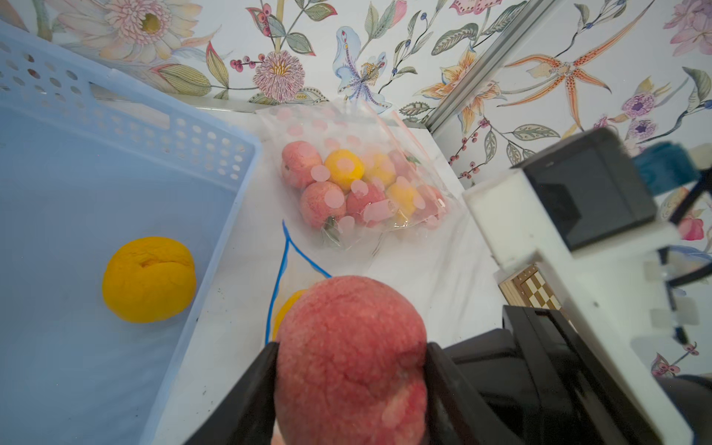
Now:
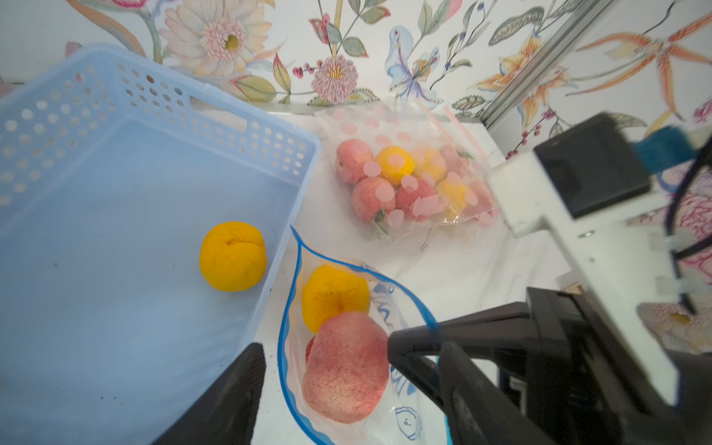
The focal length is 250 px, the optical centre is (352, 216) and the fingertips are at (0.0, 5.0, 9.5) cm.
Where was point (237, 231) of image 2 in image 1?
[156, 249]
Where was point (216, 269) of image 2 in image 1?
[126, 297]
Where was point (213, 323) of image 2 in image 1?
[121, 365]
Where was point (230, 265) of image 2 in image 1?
[144, 291]
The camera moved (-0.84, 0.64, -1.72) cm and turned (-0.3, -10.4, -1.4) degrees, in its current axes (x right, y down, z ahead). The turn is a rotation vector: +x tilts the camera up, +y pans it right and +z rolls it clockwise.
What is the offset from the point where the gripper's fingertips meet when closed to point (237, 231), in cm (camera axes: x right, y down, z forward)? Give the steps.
In image 1: (156, 249)
Lens distortion: small
Corrected for the turn = (156, 249) rotated by (0.3, 10.4, 1.4) degrees = (220, 240)
Shift in x = 220 - 237 = -17 px
Pixels from centre = 220 - 352 = -132 px
Depth = (focal length × move right - pixels from centre × move ahead) / shift = (250 × (-0.84) - (-132) × (-1.72)) / (-17) = (-210 - 227.04) / (-17) = -437.04 / (-17) = 25.7 cm
Right of the camera = (x - centre x) × depth / focal length = (237 - 352) × 25.7 / 250 = -11.8 cm
Down from the camera = (y - centre y) × depth / focal length = (231 - 216) × 25.7 / 250 = 1.5 cm
From the fingertips = (right, down, depth) - fingertips = (-11.8, 1.5, 25.7) - (0.0, 5.0, 9.5) = (-11.8, -3.5, 16.2) cm
Between the fingers? no
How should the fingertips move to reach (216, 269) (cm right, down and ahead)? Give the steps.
In image 1: (126, 297)
Lens distortion: small
Corrected for the turn = (126, 297) rotated by (0.3, 10.4, 1.4) degrees = (196, 281)
Shift in x = 196 - 216 = -20 px
Pixels from centre = 196 - 352 = -156 px
Depth = (focal length × move right - pixels from centre × move ahead) / shift = (250 × (-0.84) - (-156) × (-1.72)) / (-20) = (-210 - 268.32) / (-20) = -478.32 / (-20) = 23.9 cm
Right of the camera ≈ -13.0 cm
Down from the camera ≈ 4.7 cm
From the fingertips = (right, down, depth) - fingertips = (-13.0, 4.7, 23.9) - (0.0, 5.0, 9.5) = (-13.0, -0.3, 14.4) cm
Between the fingers? no
